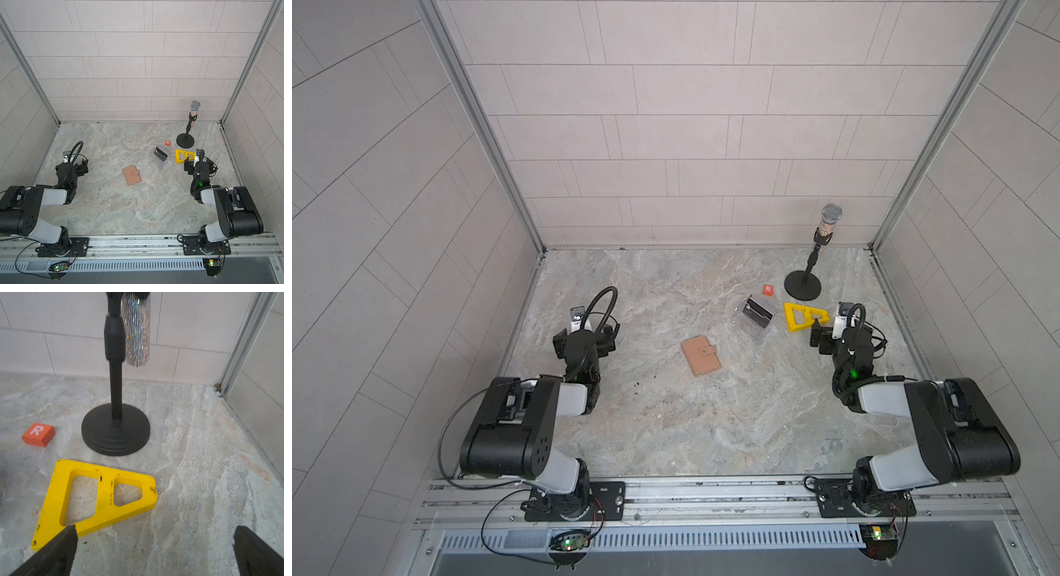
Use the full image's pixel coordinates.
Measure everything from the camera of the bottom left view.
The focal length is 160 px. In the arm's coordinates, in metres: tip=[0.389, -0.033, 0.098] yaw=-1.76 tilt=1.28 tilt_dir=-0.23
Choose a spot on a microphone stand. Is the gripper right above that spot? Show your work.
Microphone stand: pixel (115, 435)
Spot straight below the gripper: (141, 572)
Gap right in the picture: about -0.052 m
Gap up in the picture: about 0.165 m
Picture right, in the arm's axes = (cos(yaw), sin(yaw)) = (cos(-1.76), sin(-1.76)) = (-0.188, -0.982)
Picture up, in the arm's axes = (-sin(yaw), cos(yaw)) = (0.982, -0.188)
Move = gap right * picture right + gap up * picture up = -0.052 * (-0.188, -0.982) + 0.165 * (0.982, -0.188) = (0.172, 0.020) m
Target = tip + move = (0.389, -0.033) + (0.172, 0.020) = (0.561, -0.013) m
Length of the move = sqrt(0.172^2 + 0.020^2) = 0.173 m
Lined up (within 0.02 m)? 0.173 >= 0.02, so no
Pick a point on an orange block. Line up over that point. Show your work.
Orange block: pixel (38, 435)
Spot straight below the gripper: (141, 572)
Gap right in the picture: about -0.160 m
Gap up in the picture: about 0.149 m
Picture right, in the arm's axes = (cos(yaw), sin(yaw)) = (cos(-1.76), sin(-1.76)) = (-0.188, -0.982)
Picture up, in the arm's axes = (-sin(yaw), cos(yaw)) = (0.982, -0.188)
Move = gap right * picture right + gap up * picture up = -0.160 * (-0.188, -0.982) + 0.149 * (0.982, -0.188) = (0.176, 0.129) m
Target = tip + move = (0.389, -0.033) + (0.176, 0.129) = (0.565, 0.096) m
Length of the move = sqrt(0.176^2 + 0.129^2) = 0.218 m
Lined up to begin with (within 0.02 m)? 0.218 >= 0.02, so no
